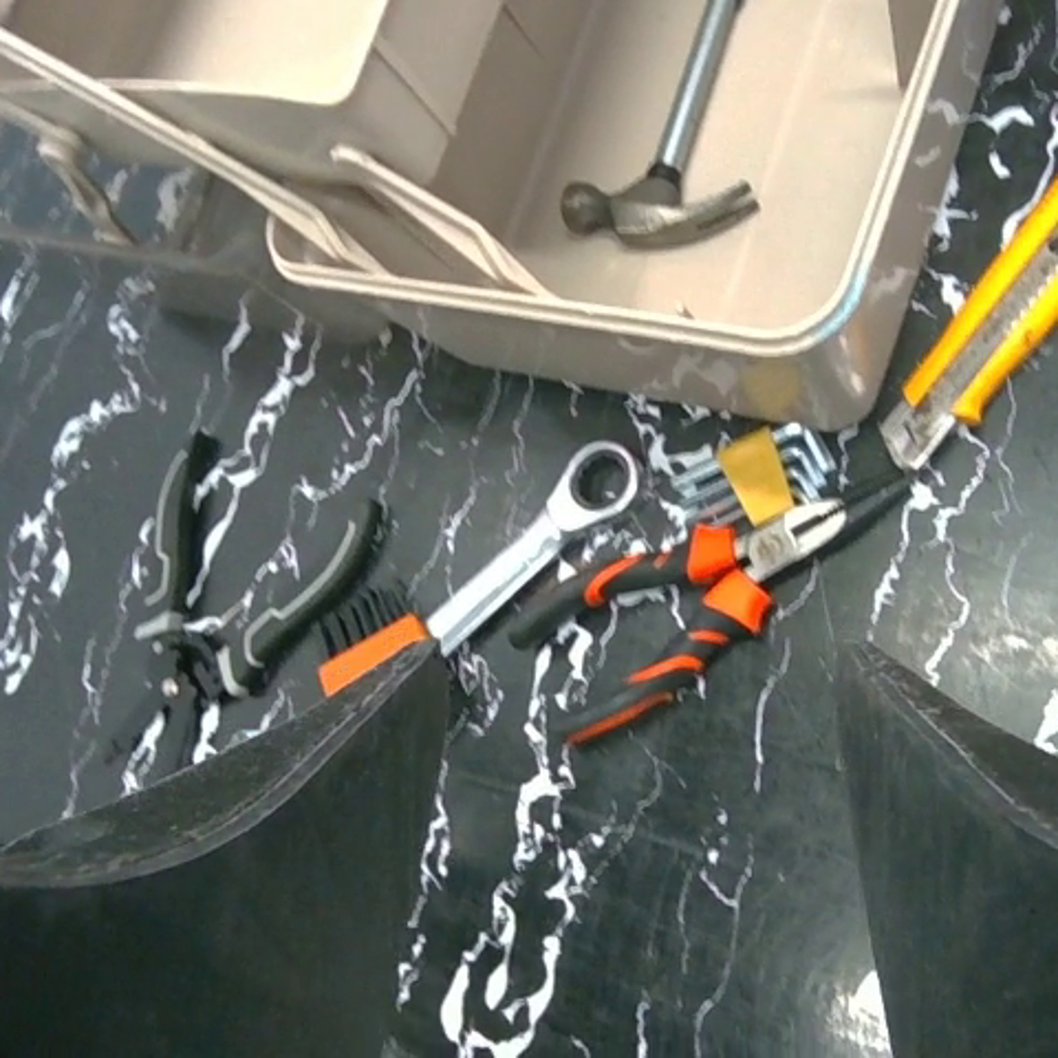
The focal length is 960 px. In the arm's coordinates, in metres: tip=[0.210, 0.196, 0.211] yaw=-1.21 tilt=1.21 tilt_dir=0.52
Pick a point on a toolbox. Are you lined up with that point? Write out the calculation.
Toolbox: pixel (404, 120)
Where the gripper would land if lowered vertically: (846, 752)
Error right in the picture ≈ -0.088 m
Error up in the picture ≈ 0.173 m
Picture right, in the arm's axes = (cos(yaw), sin(yaw)) = (cos(-1.21), sin(-1.21)) = (0.353, -0.936)
Picture up, in the arm's axes = (-sin(yaw), cos(yaw)) = (0.936, 0.353)
Move = error right × picture right + error up × picture up = -0.088 × (0.353, -0.936) + 0.173 × (0.936, 0.353) = (0.131, 0.143) m
New position = tip + move = (0.210, 0.196) + (0.131, 0.143) = (0.341, 0.339) m
Distance to move = √(0.131² + 0.143²) = 0.194 m
Lined up (within 0.02 m)? 0.194 ≥ 0.02, so no
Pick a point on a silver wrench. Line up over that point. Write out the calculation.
Silver wrench: pixel (527, 556)
Where the gripper would land if lowered vertically: (846, 752)
Error right in the picture ≈ -0.120 m
Error up in the picture ≈ 0.082 m
Picture right, in the arm's axes = (cos(yaw), sin(yaw)) = (cos(-1.21), sin(-1.21)) = (0.353, -0.936)
Picture up, in the arm's axes = (-sin(yaw), cos(yaw)) = (0.936, 0.353)
Move = error right × picture right + error up × picture up = -0.120 × (0.353, -0.936) + 0.082 × (0.936, 0.353) = (0.034, 0.141) m
New position = tip + move = (0.210, 0.196) + (0.034, 0.141) = (0.244, 0.337) m
Distance to move = √(0.034² + 0.141²) = 0.145 m
Lined up to begin with (within 0.02 m)? 0.145 ≥ 0.02, so no
